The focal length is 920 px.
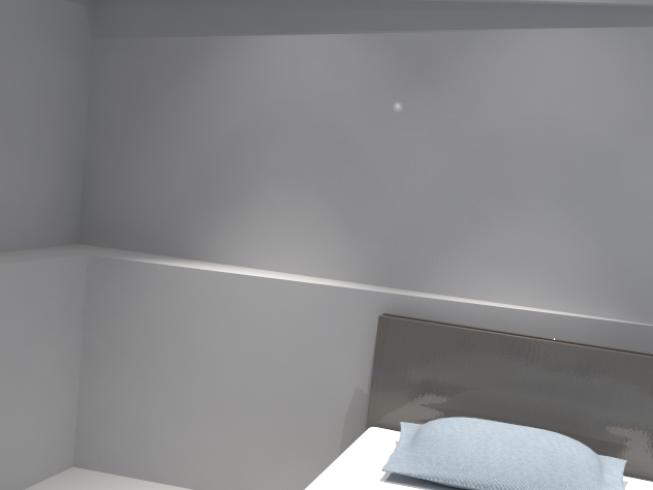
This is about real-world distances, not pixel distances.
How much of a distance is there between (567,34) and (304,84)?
101cm

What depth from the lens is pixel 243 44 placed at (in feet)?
12.2

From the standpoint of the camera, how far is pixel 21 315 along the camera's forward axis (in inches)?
132

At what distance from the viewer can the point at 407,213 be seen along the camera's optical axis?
356 cm

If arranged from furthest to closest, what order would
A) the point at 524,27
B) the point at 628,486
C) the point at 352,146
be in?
the point at 352,146
the point at 524,27
the point at 628,486

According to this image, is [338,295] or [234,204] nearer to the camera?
[338,295]

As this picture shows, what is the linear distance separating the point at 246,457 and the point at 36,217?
1298 millimetres

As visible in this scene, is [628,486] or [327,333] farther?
[327,333]

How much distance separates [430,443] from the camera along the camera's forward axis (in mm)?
2874

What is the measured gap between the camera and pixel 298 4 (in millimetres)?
3639

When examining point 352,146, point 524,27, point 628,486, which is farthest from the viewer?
point 352,146

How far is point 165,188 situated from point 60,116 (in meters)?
0.53

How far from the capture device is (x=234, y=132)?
376 cm

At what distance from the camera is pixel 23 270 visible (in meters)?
3.33

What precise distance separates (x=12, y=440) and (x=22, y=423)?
3.0 inches

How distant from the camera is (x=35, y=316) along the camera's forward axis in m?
3.43

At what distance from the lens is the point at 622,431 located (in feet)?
10.3

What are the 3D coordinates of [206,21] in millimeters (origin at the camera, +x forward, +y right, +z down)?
(3766, -498, -925)

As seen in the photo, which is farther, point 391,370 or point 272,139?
point 272,139

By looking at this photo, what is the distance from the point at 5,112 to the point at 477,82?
5.87 ft

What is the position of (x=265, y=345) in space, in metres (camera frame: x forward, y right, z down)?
(3.58, -0.24, 0.39)

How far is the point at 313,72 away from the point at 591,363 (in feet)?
4.97

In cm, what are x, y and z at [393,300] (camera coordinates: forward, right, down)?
(346, 25, 21)
